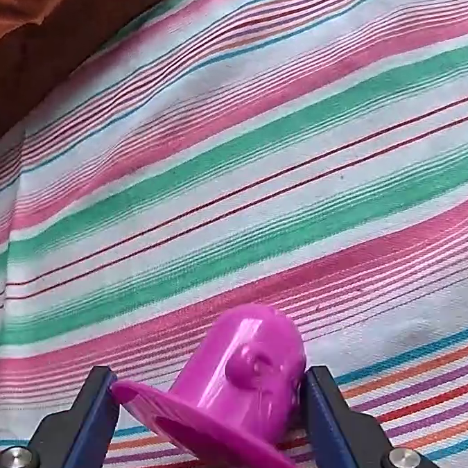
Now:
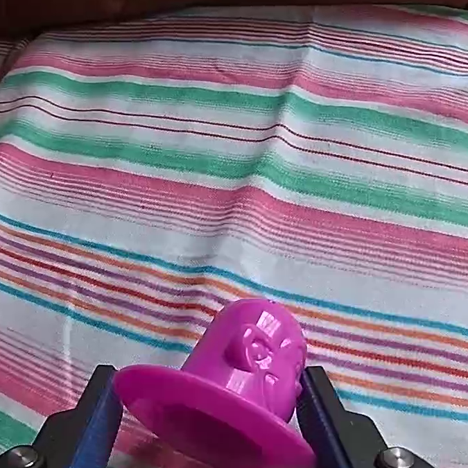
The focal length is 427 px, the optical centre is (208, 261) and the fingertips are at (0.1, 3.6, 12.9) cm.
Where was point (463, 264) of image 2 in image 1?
[166, 346]
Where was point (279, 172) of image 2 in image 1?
[17, 332]
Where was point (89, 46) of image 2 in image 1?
out of view
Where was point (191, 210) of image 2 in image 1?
out of view
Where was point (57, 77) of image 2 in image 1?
out of view
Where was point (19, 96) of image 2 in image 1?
out of view
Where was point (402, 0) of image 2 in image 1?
[99, 42]
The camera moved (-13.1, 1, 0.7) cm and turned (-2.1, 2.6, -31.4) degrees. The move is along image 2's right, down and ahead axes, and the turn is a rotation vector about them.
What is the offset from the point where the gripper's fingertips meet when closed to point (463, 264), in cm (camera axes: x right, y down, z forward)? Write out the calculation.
In image 1: (166, 346)
Lens distortion: too large to triangulate
Estimated depth ≈ 14.2 cm
Right of the camera ≈ 9.7 cm
Down from the camera ≈ 0.1 cm
From the fingertips = (right, down, depth) - fingertips = (9.7, 0.1, 14.2) - (0.1, 3.6, 12.9) = (9.6, -3.5, 1.3) cm
Between the fingers? no
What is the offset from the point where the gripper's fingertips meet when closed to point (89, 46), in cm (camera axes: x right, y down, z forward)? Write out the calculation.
In image 1: out of view, so can't triangulate
Estimated depth ≈ 25.8 cm
Right of the camera ≈ -8.1 cm
Down from the camera ≈ -14.7 cm
From the fingertips = (right, down, depth) - fingertips = (-8.1, -14.7, 25.8) - (0.1, 3.6, 12.9) = (-8.2, -18.3, 12.9) cm
Between the fingers? no
